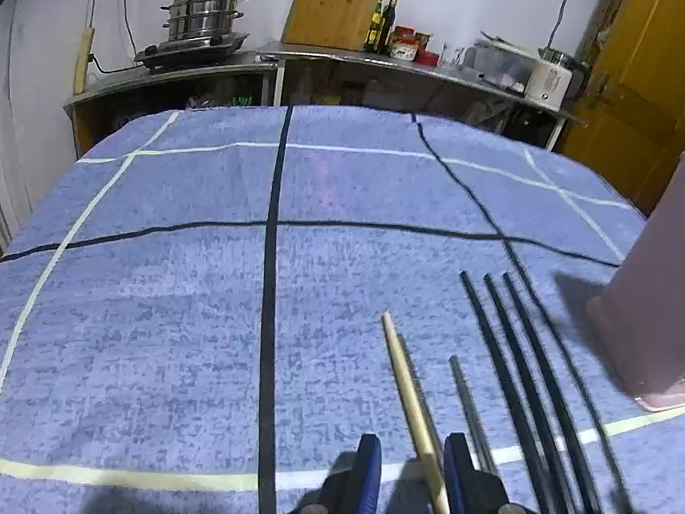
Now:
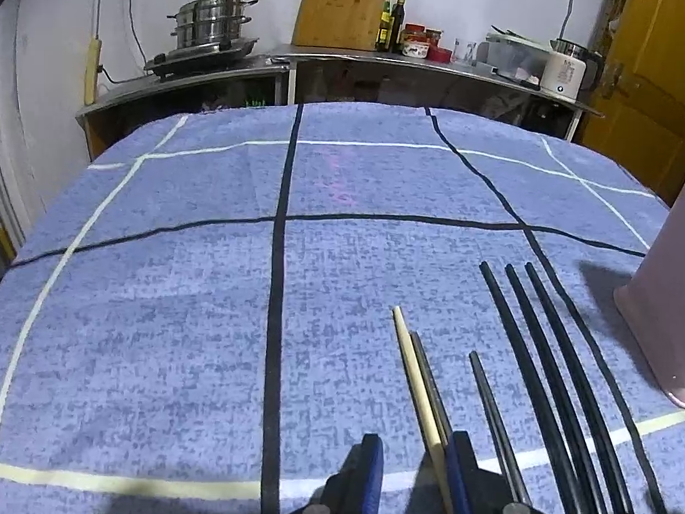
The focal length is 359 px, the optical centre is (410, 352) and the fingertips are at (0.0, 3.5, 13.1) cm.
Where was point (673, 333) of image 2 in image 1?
[642, 342]
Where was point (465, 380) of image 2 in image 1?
[446, 382]
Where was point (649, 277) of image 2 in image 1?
[621, 288]
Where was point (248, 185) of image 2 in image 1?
[240, 188]
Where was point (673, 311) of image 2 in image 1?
[643, 322]
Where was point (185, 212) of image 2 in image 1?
[178, 213]
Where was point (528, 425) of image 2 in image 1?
[503, 424]
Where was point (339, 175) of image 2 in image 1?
[328, 181]
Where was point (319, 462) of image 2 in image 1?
[312, 456]
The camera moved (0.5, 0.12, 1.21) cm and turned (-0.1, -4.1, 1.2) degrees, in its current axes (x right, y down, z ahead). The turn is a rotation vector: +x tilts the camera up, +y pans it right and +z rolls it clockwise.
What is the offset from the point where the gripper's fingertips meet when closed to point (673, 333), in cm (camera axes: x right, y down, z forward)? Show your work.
Match in image 1: (642, 342)
Lens distortion: too large to triangulate
Estimated depth ≈ 16.9 cm
Right of the camera ≈ 15.5 cm
Down from the camera ≈ -1.1 cm
Offset = (right, down, depth) - fingertips = (15.5, -1.1, 16.9) - (0.0, 3.5, 13.1) = (15.5, -4.6, 3.8) cm
Would closing now pinch that exact spot? no
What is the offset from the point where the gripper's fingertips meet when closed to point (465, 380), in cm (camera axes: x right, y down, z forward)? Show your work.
Match in image 1: (446, 382)
Lens distortion: small
Without the rotation = (446, 382) rotated by (0.1, 4.1, -1.2) degrees = (473, 381)
Parallax in x = 473 - 465 = 8 px, too small to triangulate
Estimated depth ≈ 15.2 cm
Right of the camera = (x - centre x) * depth / focal length = (465 - 410) * 15.2 / 359 = 2.3 cm
Down from the camera = (y - centre y) * depth / focal length = (380 - 352) * 15.2 / 359 = 1.2 cm
Offset = (right, down, depth) - fingertips = (2.3, 1.2, 15.2) - (0.0, 3.5, 13.1) = (2.3, -2.3, 2.1) cm
Would closing now pinch that exact spot? no
